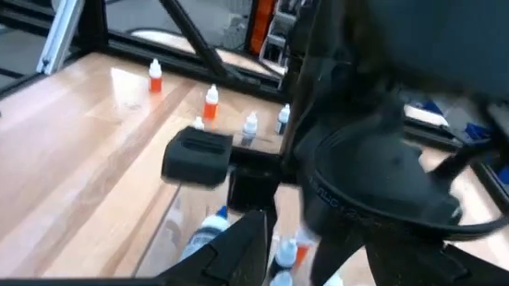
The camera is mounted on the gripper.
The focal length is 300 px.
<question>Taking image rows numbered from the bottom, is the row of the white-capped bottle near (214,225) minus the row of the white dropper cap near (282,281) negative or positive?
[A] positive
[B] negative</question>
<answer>A</answer>
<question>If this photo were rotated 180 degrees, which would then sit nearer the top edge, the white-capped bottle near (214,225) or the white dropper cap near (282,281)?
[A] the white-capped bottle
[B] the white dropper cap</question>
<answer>B</answer>
